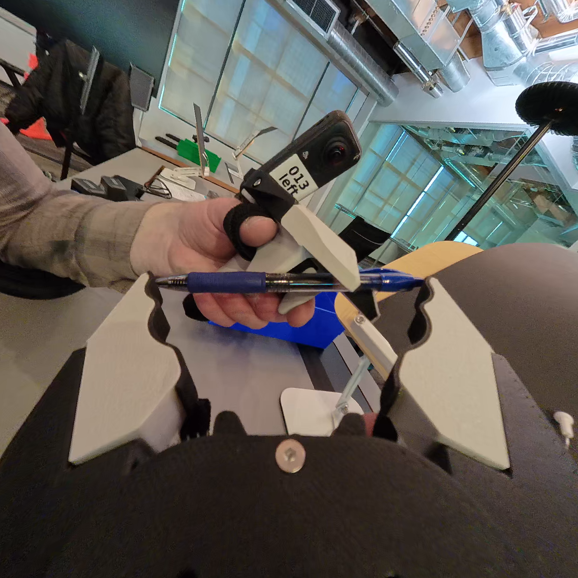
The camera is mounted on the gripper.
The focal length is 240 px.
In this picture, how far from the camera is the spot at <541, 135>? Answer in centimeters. Roughly 130.4 cm.
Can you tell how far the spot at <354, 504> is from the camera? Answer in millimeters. 43 mm.
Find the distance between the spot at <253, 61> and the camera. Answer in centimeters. I'd say 398.3 cm.
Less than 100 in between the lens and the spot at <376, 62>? no
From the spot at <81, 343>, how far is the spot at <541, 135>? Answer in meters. Close to 2.099 m.
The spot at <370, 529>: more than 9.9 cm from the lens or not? no
